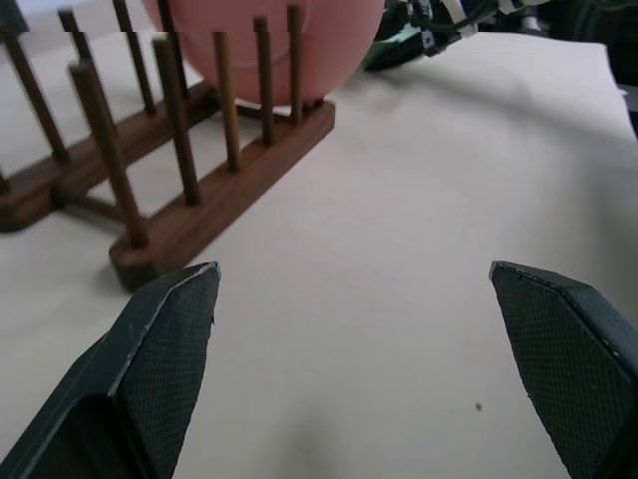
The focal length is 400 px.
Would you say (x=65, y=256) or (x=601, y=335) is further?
(x=65, y=256)

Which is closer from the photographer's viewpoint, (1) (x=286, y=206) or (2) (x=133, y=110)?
(1) (x=286, y=206)

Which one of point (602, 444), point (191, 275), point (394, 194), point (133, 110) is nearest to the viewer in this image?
point (602, 444)

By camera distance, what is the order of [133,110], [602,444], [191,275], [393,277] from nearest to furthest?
[602,444] → [191,275] → [393,277] → [133,110]

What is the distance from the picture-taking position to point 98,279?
0.598ft

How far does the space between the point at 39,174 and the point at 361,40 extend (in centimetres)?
20.6

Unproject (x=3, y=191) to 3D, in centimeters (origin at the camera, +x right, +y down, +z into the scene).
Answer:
(-16.6, -2.7, 20.4)

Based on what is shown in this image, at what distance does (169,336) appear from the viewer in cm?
7.2

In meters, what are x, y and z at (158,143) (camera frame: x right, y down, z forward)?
(-0.113, -0.069, 0.275)

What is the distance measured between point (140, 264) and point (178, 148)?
55 mm

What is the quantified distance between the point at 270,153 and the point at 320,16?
85 mm

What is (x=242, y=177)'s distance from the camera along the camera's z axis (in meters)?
0.221

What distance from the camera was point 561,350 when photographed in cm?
7.3

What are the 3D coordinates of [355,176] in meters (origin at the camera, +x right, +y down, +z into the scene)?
(0.024, -0.043, 0.257)

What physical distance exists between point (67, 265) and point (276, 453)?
137 mm

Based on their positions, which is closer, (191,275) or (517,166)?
(191,275)

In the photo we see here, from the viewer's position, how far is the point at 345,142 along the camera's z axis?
11.49 inches

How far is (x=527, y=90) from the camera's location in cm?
37.9

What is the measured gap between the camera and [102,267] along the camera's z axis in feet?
0.617

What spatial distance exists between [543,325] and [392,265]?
0.115 meters

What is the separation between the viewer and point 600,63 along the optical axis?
1.516 ft

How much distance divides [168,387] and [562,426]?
73 millimetres

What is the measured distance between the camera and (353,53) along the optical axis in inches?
9.94
